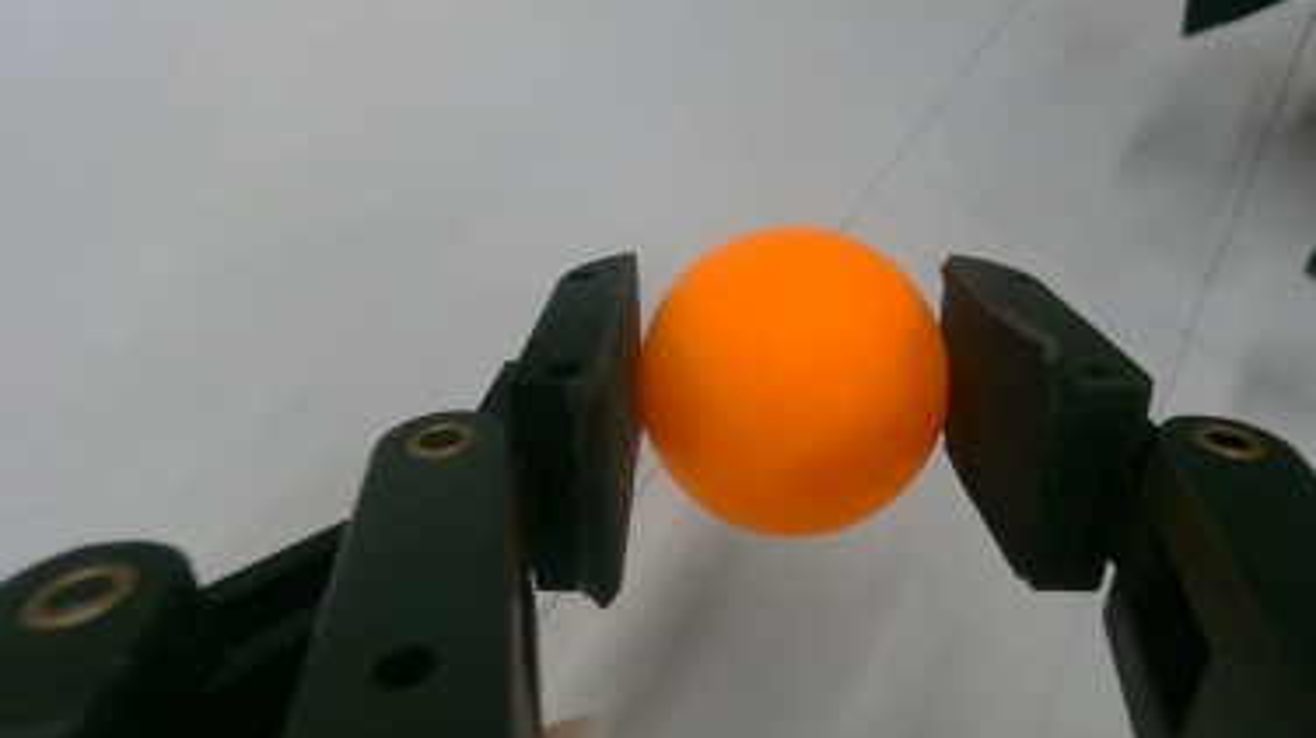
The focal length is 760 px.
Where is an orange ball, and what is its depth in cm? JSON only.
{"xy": [796, 358], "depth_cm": 8.7}
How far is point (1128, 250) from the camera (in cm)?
21.4
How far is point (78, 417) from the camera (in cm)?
14.5
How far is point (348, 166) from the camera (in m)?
0.182
